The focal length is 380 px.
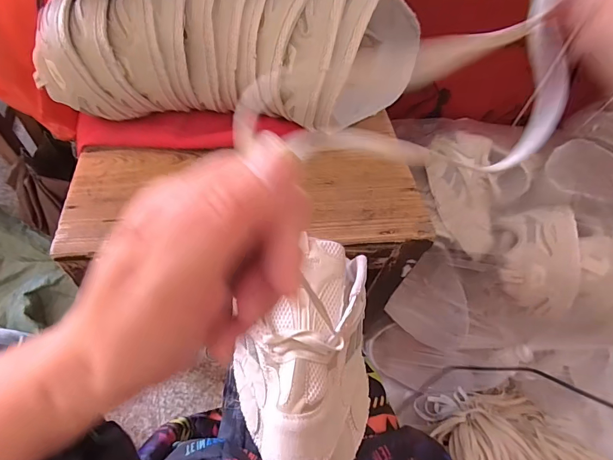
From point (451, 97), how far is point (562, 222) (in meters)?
0.345

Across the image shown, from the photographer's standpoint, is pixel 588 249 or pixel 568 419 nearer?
pixel 588 249

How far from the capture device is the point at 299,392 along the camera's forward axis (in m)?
0.306

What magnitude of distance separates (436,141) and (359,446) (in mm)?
469

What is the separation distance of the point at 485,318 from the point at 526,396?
0.291 metres

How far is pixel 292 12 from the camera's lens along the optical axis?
40.7 centimetres

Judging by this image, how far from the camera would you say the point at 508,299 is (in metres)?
0.585

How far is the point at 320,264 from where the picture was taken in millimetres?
365

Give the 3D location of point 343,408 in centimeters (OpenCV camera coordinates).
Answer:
(3.3, 16.4, 34.2)

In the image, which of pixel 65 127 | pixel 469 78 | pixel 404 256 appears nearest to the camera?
pixel 404 256

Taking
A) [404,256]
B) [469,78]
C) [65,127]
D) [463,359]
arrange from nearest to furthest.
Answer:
[404,256] → [65,127] → [463,359] → [469,78]

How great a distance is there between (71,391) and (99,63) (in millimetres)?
379

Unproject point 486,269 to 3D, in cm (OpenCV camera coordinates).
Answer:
(25.7, 6.0, 58.0)

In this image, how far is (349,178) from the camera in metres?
0.482

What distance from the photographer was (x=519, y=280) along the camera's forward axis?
1.853 ft

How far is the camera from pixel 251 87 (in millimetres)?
439

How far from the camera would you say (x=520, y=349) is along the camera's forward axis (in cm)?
63.5

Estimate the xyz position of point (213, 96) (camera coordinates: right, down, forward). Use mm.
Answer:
(-112, -157, 453)

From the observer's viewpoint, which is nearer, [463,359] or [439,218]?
[439,218]

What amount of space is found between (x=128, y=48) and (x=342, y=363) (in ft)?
1.281

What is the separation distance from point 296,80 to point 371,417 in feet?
1.183

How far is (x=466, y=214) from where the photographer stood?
1.948 feet
